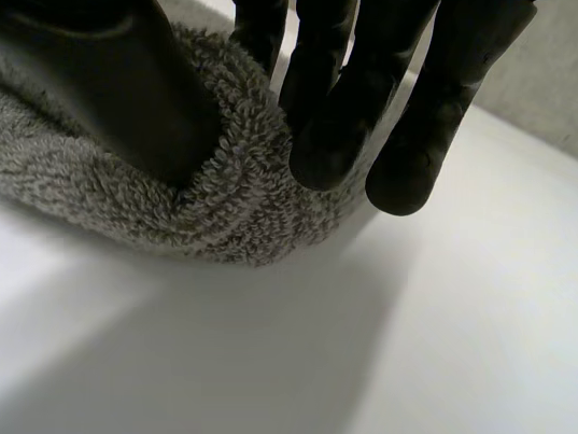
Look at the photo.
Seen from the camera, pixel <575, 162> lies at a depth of 0.523 m.
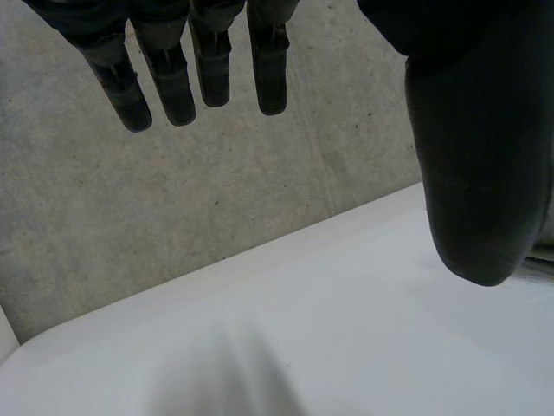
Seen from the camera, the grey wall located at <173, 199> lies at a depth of 0.580 m.
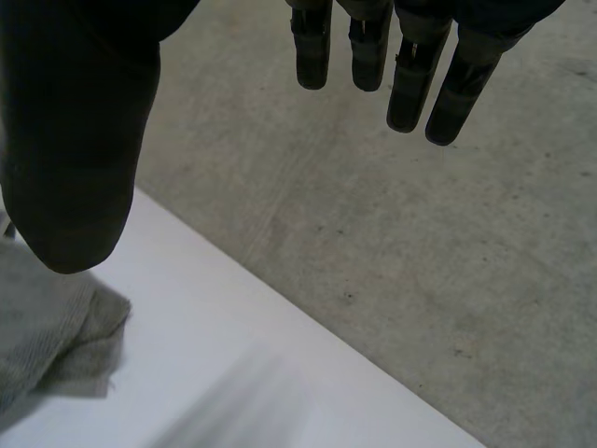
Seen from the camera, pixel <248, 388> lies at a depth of 0.467 m.
